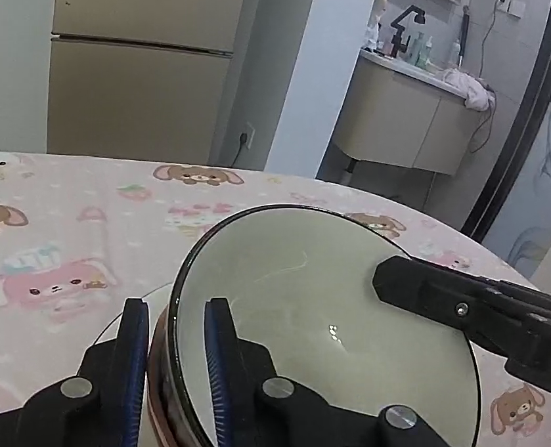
Operator: What's the 3D distance the spot at (500,297) to the spot at (455,113), in inches?
Robot: 71.6
Operator: Say the depth of the spot at (422,186). In inches, please.
Robot: 92.0
Operator: What distance is the bowl at (308,308) from the camera at, in inches?
Robot: 6.1
